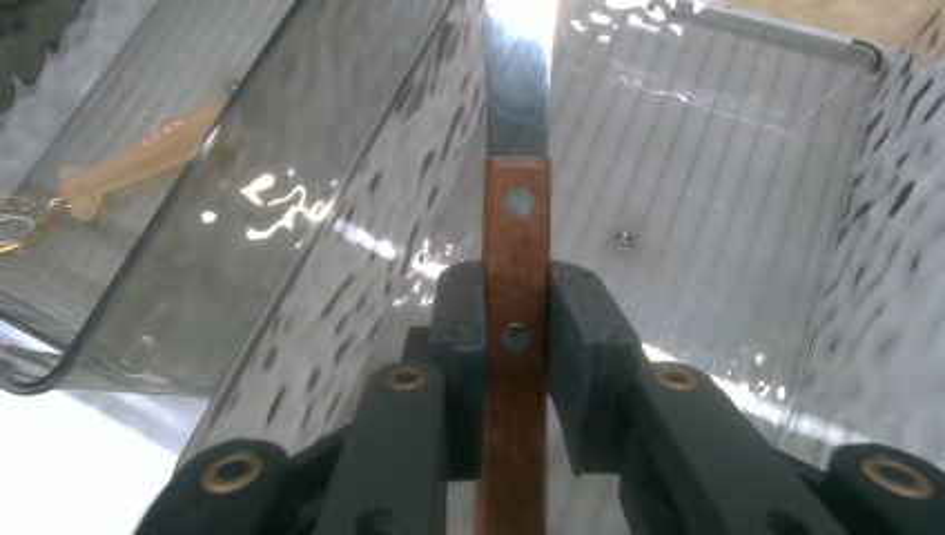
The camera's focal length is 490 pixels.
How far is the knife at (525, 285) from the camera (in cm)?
8.6
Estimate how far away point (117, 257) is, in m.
0.212
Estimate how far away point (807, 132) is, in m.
0.201
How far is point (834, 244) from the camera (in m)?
0.184
